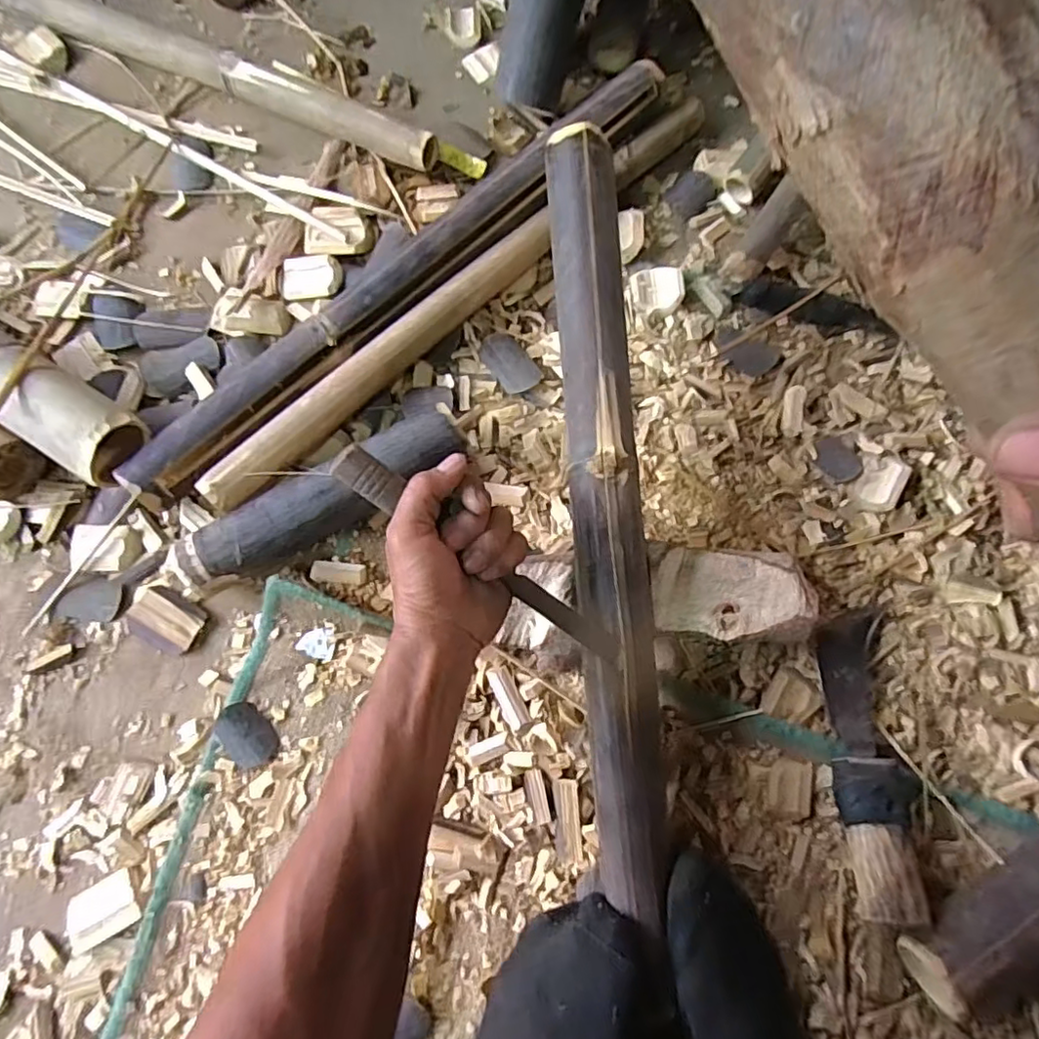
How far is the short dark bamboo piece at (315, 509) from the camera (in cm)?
54.8
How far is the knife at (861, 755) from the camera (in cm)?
49.4
